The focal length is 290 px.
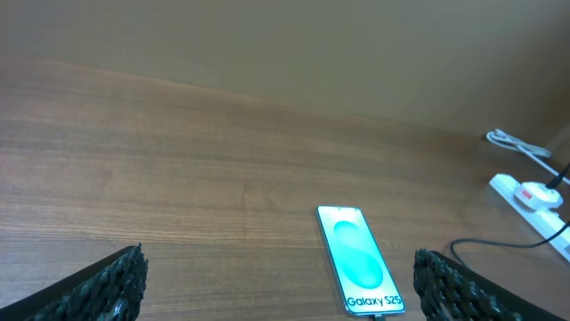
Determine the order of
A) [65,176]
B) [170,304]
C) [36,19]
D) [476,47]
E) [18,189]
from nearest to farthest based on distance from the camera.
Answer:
1. [170,304]
2. [18,189]
3. [65,176]
4. [36,19]
5. [476,47]

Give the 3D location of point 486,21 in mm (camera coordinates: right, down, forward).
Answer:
(437, -303, 621)

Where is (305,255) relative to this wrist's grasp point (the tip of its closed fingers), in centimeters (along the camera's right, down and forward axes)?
(2.3, 7.6, 24.1)

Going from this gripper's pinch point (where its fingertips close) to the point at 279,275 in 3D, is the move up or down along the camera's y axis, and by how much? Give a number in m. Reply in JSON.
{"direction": "down", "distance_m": 0.088}

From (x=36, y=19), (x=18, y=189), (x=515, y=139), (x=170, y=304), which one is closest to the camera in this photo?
(x=170, y=304)

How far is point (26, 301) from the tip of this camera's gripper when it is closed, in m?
0.064

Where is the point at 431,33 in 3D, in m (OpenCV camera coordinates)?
(0.313, -0.275, 0.616)

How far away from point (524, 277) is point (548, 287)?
0.114ft

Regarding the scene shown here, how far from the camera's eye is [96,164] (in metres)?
0.358

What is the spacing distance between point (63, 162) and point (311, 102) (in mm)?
485

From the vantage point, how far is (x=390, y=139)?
649 mm

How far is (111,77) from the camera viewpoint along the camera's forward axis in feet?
1.752

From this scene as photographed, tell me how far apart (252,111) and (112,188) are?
302 millimetres

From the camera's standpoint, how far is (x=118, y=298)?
8.1cm

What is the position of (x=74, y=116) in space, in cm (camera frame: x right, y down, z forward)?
(-31.0, -6.6, 41.9)

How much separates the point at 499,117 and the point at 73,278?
997mm

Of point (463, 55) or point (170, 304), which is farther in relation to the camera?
point (463, 55)

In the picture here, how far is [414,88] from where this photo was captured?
0.700 m

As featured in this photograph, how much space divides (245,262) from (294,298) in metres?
0.062

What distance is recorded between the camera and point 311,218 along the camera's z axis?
0.386m

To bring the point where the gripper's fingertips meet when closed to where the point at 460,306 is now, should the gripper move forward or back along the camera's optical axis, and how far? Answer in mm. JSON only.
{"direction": "back", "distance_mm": 19}

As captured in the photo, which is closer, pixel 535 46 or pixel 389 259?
pixel 389 259

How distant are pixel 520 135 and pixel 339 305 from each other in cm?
90.1

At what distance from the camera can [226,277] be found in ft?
0.947

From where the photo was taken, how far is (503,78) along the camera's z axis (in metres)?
0.724

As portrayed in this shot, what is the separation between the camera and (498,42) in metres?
0.657
